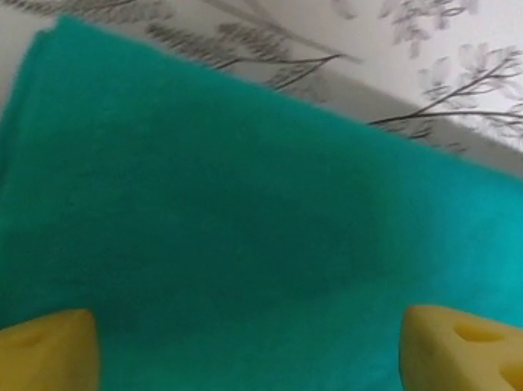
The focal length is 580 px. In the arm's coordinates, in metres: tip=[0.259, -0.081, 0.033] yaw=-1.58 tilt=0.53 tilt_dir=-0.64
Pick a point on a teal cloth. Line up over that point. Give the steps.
Teal cloth: pixel (249, 239)
Where the gripper would land: (223, 304)
Error right in the image ≈ 0.005 m
Error up in the image ≈ 0.012 m
Image right, in the arm's axes = (cos(yaw), sin(yaw)) = (cos(-1.58), sin(-1.58)) = (-0.009, -1.000)
Image up, in the arm's axes = (-sin(yaw), cos(yaw)) = (1.000, -0.009)
Move = error right × image right + error up × image up = 0.005 × (-0.009, -1.000) + 0.012 × (1.000, -0.009) = (0.012, -0.005) m
Target = tip + move = (0.259, -0.081) + (0.012, -0.005) = (0.271, -0.086) m
Distance to move = √(0.012² + (-0.005)²) = 0.013 m
Lined up already (within 0.02 m)? 0.013 < 0.02, so yes
